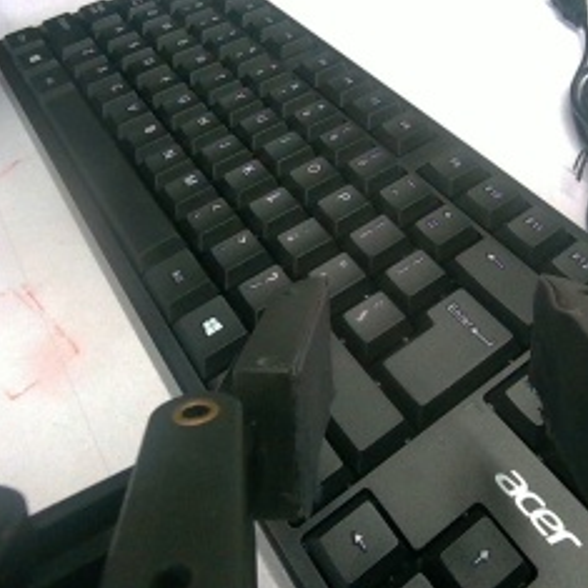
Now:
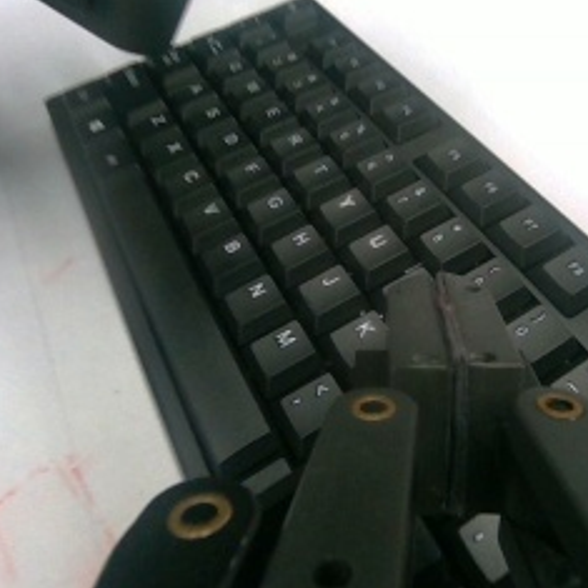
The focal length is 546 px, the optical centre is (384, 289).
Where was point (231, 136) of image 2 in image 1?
[149, 59]
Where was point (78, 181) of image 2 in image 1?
[22, 99]
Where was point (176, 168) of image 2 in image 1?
[104, 83]
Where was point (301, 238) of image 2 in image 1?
[203, 120]
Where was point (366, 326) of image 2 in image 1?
[250, 168]
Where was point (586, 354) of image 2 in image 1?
[406, 174]
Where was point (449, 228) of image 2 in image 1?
[314, 107]
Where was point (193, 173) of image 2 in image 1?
[119, 86]
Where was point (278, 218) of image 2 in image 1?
[186, 109]
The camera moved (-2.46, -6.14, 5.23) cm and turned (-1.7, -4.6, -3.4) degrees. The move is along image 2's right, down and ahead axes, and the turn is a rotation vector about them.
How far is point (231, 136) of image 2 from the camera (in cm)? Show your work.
In image 1: (149, 59)
Lens distortion: small
Without the rotation = (149, 59) rotated by (1.7, 4.6, 3.4) degrees = (211, 35)
Shift in y = 35 - 136 = -101 px
Pixels from centre = 35 - 289 = -254 px
Depth = (focal length * move down - pixels from centre * move ahead) / shift = (546 * (-6.14) - (-254) * 5.23) / (-101) = (-3352.44 - (-1328.42)) / (-101) = -2024.02 / (-101) = 20.0 cm
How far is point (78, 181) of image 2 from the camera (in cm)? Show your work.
In image 1: (22, 99)
Lens distortion: small
Without the rotation = (22, 99) rotated by (1.7, 4.6, 3.4) degrees = (90, 71)
Shift in y = 71 - 181 = -110 px
Pixels from centre = 71 - 289 = -218 px
Depth = (focal length * move down - pixels from centre * move ahead) / shift = (546 * (-6.14) - (-218) * 5.23) / (-110) = (-3352.44 - (-1140.14)) / (-110) = -2212.3 / (-110) = 20.1 cm
